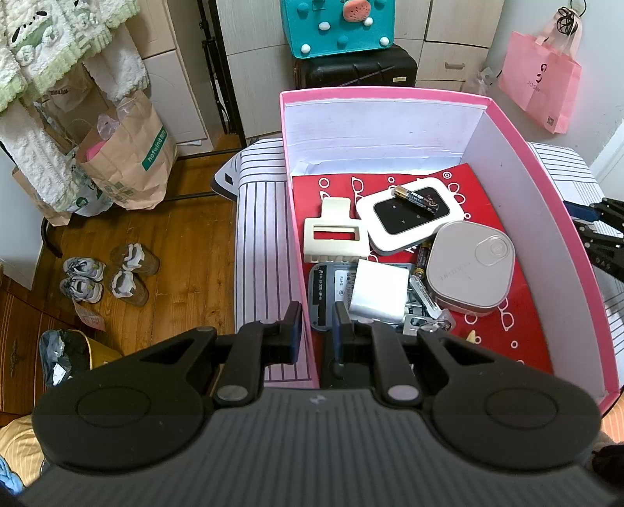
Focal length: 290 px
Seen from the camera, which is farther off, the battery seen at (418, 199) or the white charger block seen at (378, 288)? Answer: the battery
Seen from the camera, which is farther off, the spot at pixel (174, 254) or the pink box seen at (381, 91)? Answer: the spot at pixel (174, 254)
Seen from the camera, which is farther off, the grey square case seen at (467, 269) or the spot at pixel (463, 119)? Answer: the spot at pixel (463, 119)
